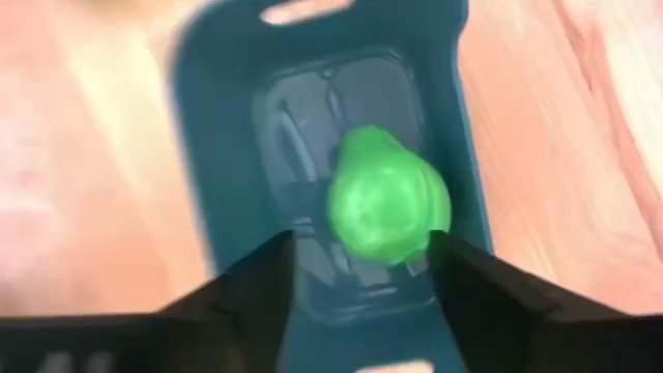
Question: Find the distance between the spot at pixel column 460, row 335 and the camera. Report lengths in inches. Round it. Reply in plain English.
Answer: The spot at pixel column 460, row 335 has a depth from the camera of 3 inches.

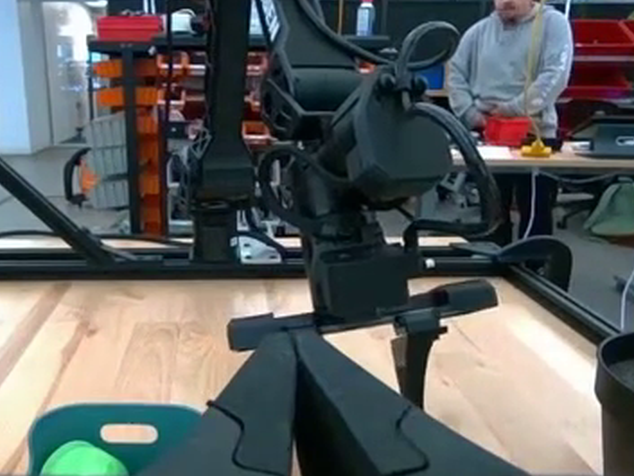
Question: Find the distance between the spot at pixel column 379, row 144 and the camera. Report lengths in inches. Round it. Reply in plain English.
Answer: The spot at pixel column 379, row 144 has a depth from the camera of 14 inches.

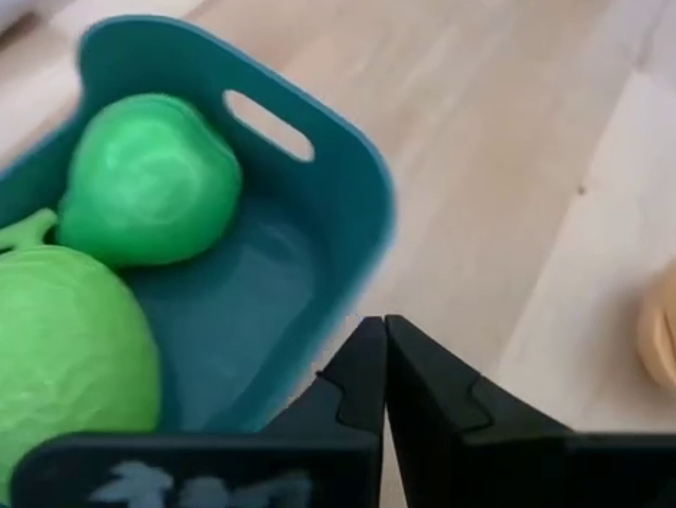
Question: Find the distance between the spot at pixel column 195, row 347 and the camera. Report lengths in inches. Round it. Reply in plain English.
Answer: The spot at pixel column 195, row 347 has a depth from the camera of 6 inches.

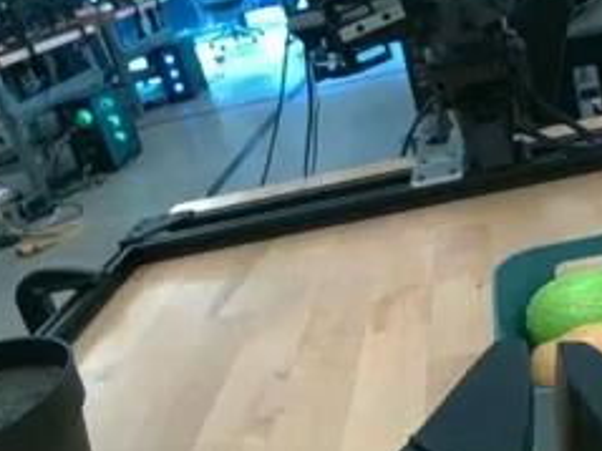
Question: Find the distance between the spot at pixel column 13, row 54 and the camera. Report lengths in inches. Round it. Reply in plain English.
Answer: The spot at pixel column 13, row 54 has a depth from the camera of 192 inches.

